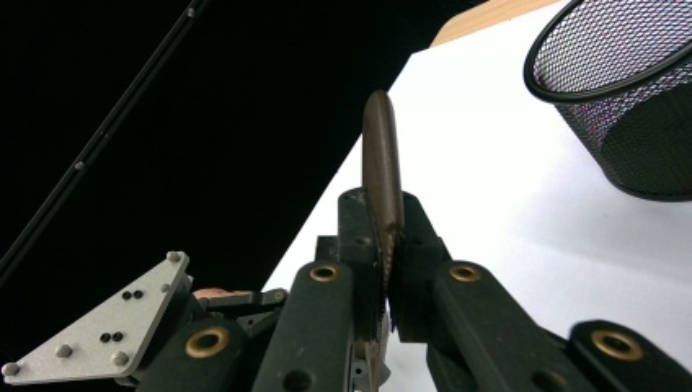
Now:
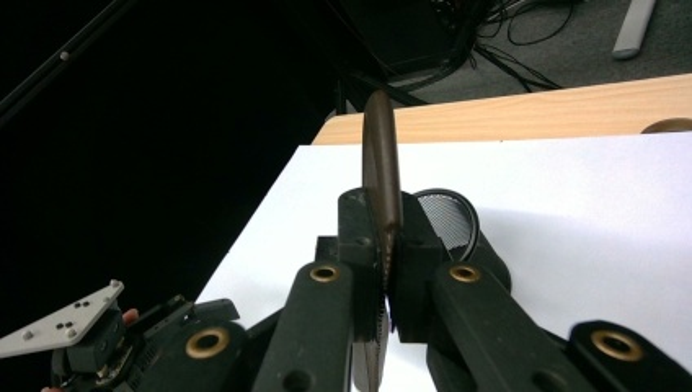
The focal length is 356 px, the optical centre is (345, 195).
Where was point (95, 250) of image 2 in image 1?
[226, 195]
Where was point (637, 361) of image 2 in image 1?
on the gripper
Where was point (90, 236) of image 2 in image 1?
[221, 182]
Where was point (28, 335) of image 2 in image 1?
moved
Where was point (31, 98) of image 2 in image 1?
[169, 56]
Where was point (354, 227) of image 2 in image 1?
on the gripper
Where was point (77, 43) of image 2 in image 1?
[200, 0]
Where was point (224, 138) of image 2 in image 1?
[335, 85]
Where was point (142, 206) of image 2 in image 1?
[263, 155]
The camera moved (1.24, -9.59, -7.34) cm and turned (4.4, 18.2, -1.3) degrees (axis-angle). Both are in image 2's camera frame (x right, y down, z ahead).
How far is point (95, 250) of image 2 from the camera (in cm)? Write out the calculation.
Match in image 1: (226, 195)
Lens distortion: small
With the camera's turn undone = (226, 195) rotated by (-4.4, -18.2, 1.3) degrees = (79, 220)
Shift in y = 220 - 250 = -30 px
Pixels from centre = 220 - 195 = 25 px
Depth = (focal length * move down - pixels from centre * move ahead) / shift = (356 * (-9.59) - 25 * (-7.34)) / (-30) = (-3414.04 - (-183.5)) / (-30) = -3230.54 / (-30) = 107.7 cm
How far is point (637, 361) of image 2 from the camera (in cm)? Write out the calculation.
Match in image 1: it moves with the camera, so can't triangulate
Estimated depth ~ 5.3 cm
